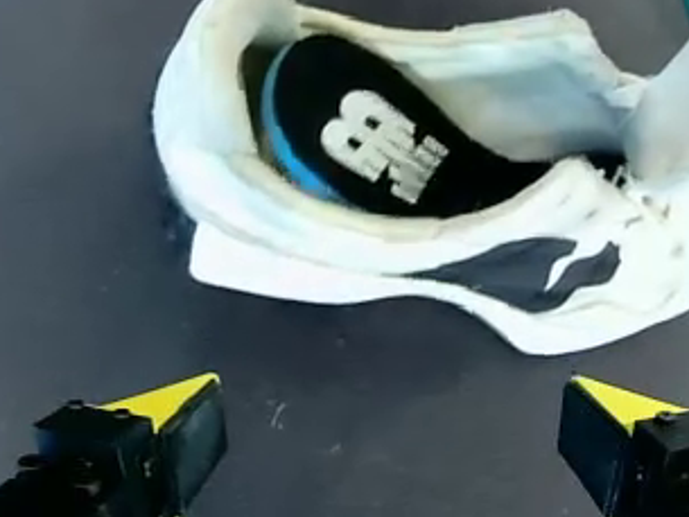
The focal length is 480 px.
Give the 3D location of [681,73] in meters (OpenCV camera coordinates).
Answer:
(0.115, -0.062, 0.124)

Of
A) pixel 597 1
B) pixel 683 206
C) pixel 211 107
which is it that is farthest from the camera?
pixel 597 1

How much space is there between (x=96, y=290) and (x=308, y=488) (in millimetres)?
124

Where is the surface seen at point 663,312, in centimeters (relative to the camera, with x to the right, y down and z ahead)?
(15.7, 3.1, 19.8)

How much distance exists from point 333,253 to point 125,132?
0.140 meters

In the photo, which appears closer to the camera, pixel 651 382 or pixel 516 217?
pixel 516 217

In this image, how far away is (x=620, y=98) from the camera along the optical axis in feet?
0.462

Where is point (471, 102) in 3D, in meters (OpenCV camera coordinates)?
(0.047, -0.058, 0.167)

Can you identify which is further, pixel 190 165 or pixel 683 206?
pixel 683 206

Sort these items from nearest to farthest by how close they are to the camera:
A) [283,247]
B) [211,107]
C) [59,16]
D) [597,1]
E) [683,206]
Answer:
[211,107] < [283,247] < [683,206] < [59,16] < [597,1]

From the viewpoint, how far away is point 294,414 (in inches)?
7.59

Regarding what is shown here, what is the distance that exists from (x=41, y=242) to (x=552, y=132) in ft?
0.747

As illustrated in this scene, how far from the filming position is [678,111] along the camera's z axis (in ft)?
0.417

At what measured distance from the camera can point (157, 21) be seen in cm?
22.8

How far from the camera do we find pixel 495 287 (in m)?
0.159

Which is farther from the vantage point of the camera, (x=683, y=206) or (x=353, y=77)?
(x=683, y=206)

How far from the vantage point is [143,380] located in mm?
185

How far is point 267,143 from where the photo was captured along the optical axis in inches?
5.06

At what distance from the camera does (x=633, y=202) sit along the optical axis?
0.130 meters

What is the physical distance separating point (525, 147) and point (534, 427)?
132 millimetres

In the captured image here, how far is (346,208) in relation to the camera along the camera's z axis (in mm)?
132

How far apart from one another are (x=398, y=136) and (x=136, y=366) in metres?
0.142

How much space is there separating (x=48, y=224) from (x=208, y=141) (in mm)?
128
